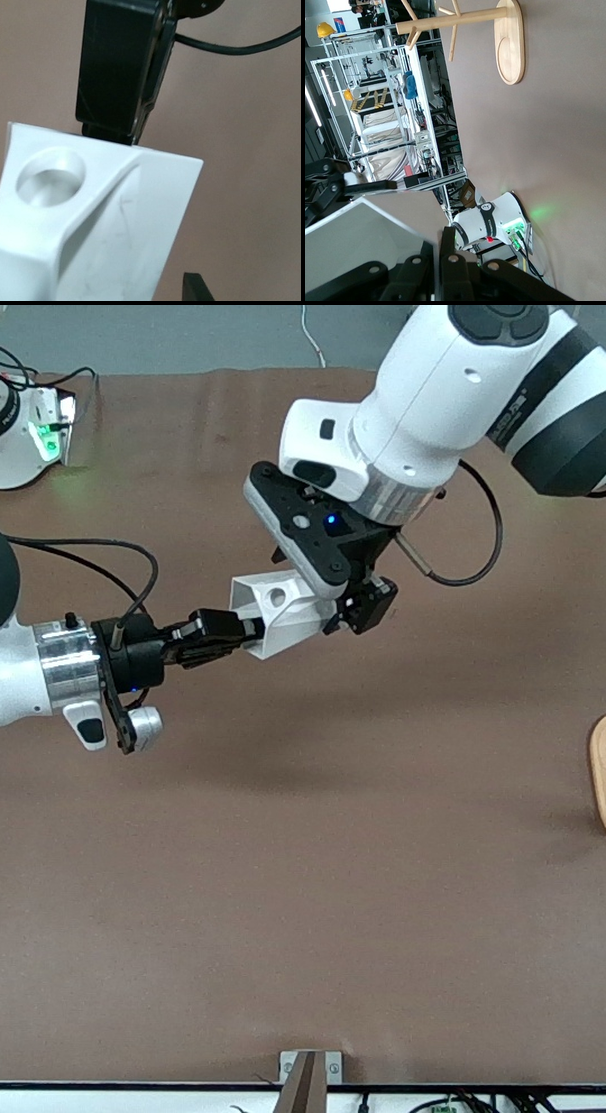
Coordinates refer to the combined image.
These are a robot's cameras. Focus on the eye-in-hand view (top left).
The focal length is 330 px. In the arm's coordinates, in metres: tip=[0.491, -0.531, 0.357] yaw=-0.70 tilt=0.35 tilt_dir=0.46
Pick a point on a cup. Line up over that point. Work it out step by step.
Cup: at (87, 258)
Where the gripper would land: (85, 292)
Error right in the image ~ -0.001 m
Error up in the image ~ 0.017 m
Image right, in the arm's axes = (cos(yaw), sin(yaw)) = (cos(-0.70), sin(-0.70)) = (0.765, -0.644)
Image up, in the arm's axes = (-sin(yaw), cos(yaw)) = (0.644, 0.765)
Move = error right * image right + error up * image up = -0.001 * (0.765, -0.644) + 0.017 * (0.644, 0.765) = (0.010, 0.014) m
Target = tip + move = (0.491, -0.531) + (0.010, 0.014) = (0.501, -0.517) m
Length of the move = sqrt(0.010**2 + 0.014**2) = 0.017 m
Lined up before moving (within 0.02 m)? 0.017 < 0.02, so yes
